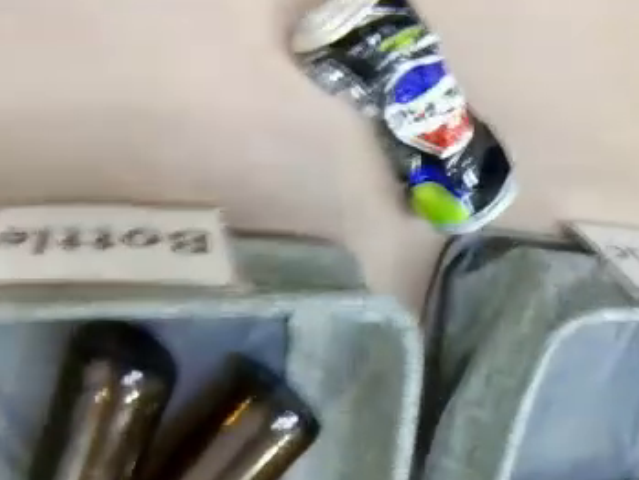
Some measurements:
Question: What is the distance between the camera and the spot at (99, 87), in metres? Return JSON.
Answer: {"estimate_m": 0.303}

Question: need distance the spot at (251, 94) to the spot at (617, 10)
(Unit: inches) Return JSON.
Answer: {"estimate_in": 9.3}

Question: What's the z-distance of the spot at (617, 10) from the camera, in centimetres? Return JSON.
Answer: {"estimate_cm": 37.4}

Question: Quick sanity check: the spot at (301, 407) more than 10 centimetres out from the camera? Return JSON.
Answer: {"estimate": true}

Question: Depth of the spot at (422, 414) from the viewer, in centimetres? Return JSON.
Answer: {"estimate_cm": 39.1}

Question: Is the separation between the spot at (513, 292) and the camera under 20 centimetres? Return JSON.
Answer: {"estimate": false}

